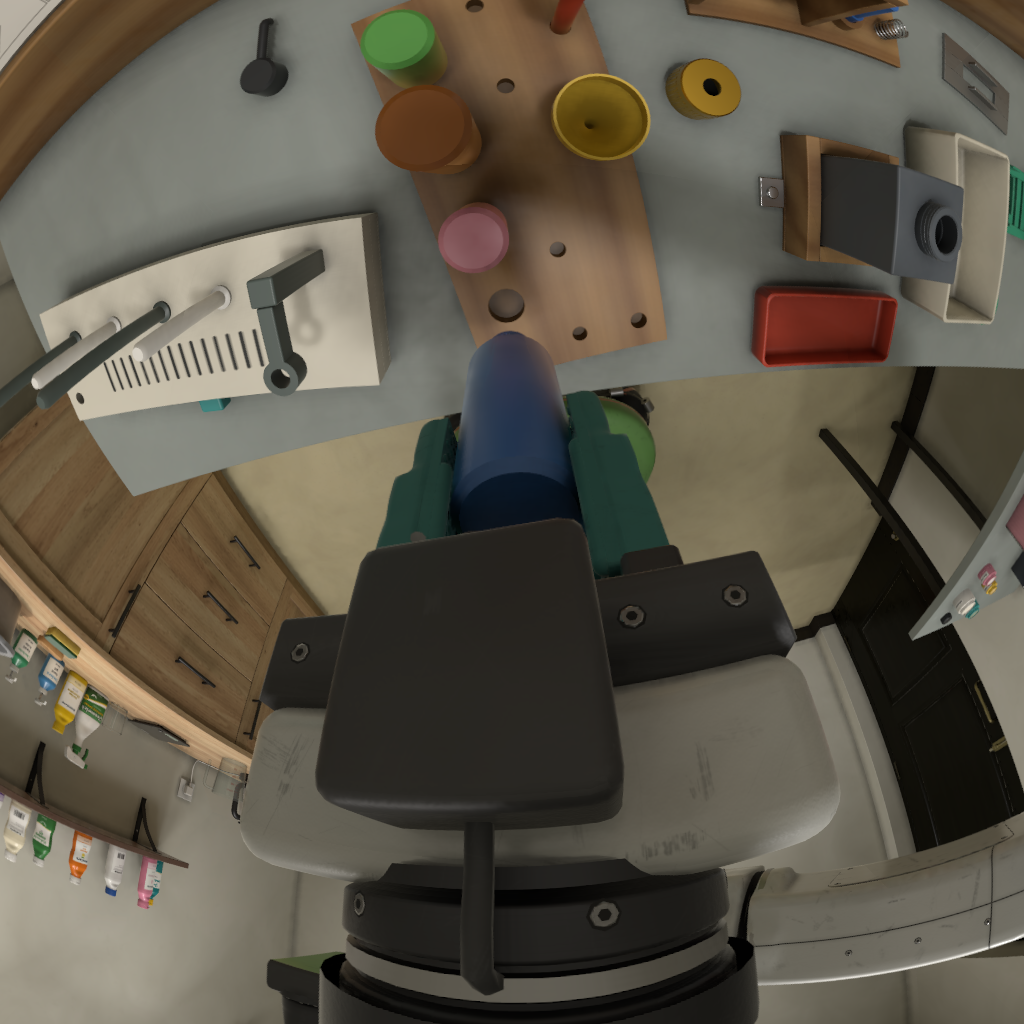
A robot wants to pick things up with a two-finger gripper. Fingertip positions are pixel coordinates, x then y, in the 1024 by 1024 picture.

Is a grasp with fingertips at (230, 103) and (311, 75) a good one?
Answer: Yes

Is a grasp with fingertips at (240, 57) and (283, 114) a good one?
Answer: Yes

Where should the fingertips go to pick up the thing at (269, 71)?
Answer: [[228, 82], [309, 49]]

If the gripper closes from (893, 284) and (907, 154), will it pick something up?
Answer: Yes

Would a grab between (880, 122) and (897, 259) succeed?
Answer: No

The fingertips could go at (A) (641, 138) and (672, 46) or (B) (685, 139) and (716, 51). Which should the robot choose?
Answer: B

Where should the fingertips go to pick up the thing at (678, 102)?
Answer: [[674, 53], [718, 131]]

